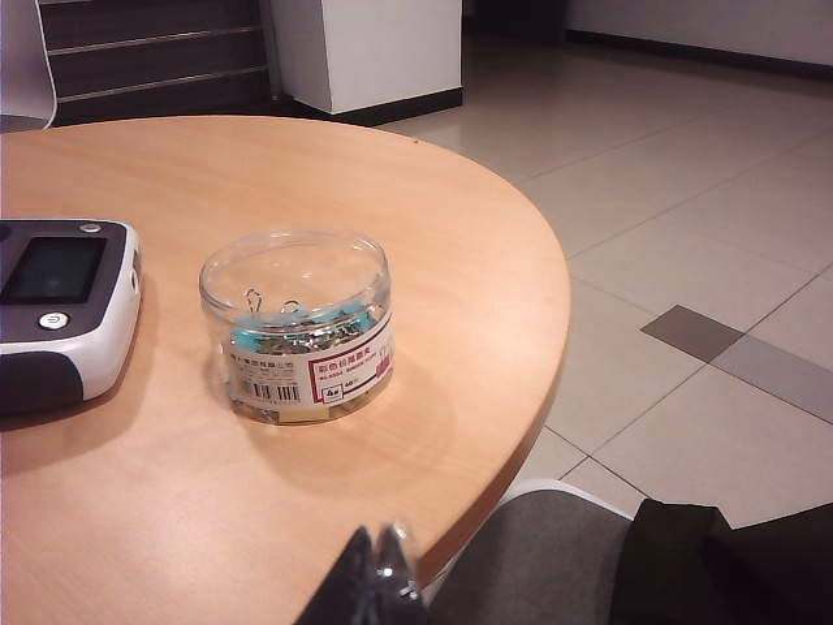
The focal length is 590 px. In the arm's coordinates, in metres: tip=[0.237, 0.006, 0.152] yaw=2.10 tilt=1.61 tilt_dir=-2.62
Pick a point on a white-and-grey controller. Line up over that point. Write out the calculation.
White-and-grey controller: at (60, 314)
Where the gripper would land: below the image
Offset right in the image ~ -0.191 m
Offset up in the image ~ 0.203 m
Image right, in the arm's axes = (cos(yaw), sin(yaw)) = (cos(2.10), sin(2.10)) = (-0.505, 0.863)
Image up, in the arm's axes = (-sin(yaw), cos(yaw)) = (-0.863, -0.505)
Move = offset right * image right + offset up * image up = -0.191 * (-0.505, 0.863) + 0.203 * (-0.863, -0.505) = (-0.079, -0.267) m
Goal = tip + move = (0.237, 0.006) + (-0.079, -0.267) = (0.158, -0.261) m
Length of the move = sqrt((-0.079)**2 + (-0.267)**2) = 0.278 m
Lined up to begin with (within 0.02 m)? 0.278 >= 0.02, so no
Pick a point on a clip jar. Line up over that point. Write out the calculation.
Clip jar: at (297, 327)
Where the gripper would land: below the image
Offset right in the image ~ -0.059 m
Offset up in the image ~ 0.174 m
Image right, in the arm's axes = (cos(yaw), sin(yaw)) = (cos(2.10), sin(2.10)) = (-0.505, 0.863)
Image up, in the arm's axes = (-sin(yaw), cos(yaw)) = (-0.863, -0.505)
Move = offset right * image right + offset up * image up = -0.059 * (-0.505, 0.863) + 0.174 * (-0.863, -0.505) = (-0.120, -0.139) m
Goal = tip + move = (0.237, 0.006) + (-0.120, -0.139) = (0.117, -0.133) m
Length of the move = sqrt((-0.120)**2 + (-0.139)**2) = 0.184 m
Lined up to begin with (within 0.02 m)? 0.184 >= 0.02, so no
